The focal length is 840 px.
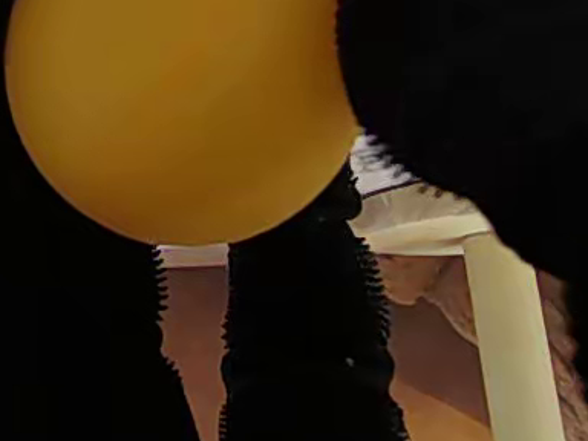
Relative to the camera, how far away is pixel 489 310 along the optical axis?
287 millimetres

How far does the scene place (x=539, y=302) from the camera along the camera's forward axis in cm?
29.1

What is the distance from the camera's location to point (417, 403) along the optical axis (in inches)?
18.26

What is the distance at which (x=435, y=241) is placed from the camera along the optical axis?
0.29 meters
